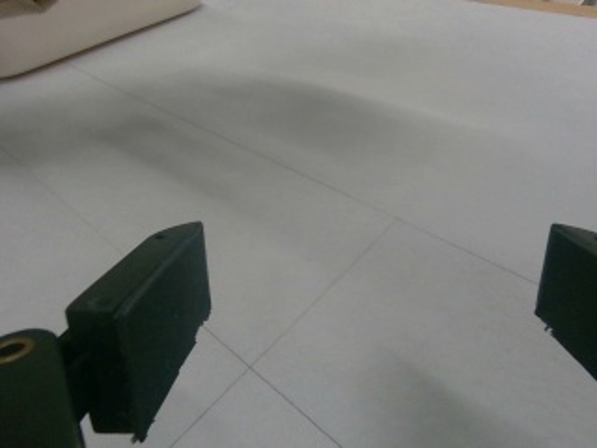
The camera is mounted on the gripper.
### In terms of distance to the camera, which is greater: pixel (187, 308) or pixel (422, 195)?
pixel (422, 195)

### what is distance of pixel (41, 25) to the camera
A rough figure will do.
35 centimetres

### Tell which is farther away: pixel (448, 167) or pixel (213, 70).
pixel (213, 70)

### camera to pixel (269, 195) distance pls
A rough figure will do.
21 centimetres

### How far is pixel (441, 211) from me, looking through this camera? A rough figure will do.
19 centimetres

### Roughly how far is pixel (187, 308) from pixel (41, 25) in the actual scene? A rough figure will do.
36 centimetres

